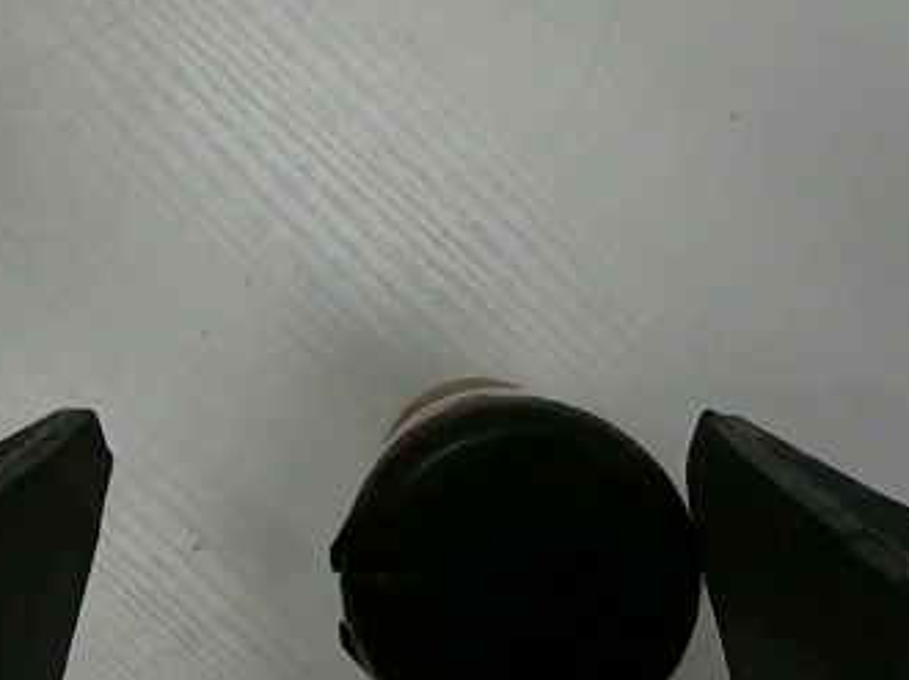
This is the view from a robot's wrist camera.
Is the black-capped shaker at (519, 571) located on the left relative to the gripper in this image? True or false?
false

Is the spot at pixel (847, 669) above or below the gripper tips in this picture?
below

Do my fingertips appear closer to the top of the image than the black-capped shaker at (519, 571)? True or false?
true

